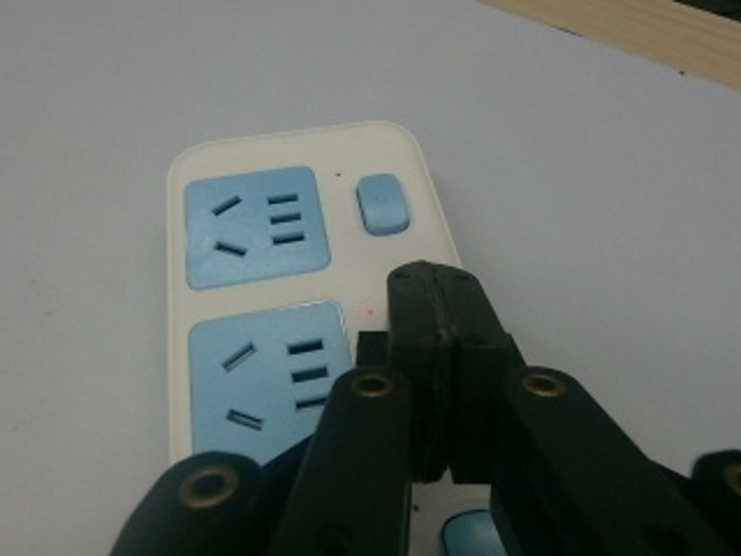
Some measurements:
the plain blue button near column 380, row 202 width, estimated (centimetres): 1.3
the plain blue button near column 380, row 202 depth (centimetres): 13.1
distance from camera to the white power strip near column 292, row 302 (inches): 4.6
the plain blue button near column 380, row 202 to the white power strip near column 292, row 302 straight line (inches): 1.4
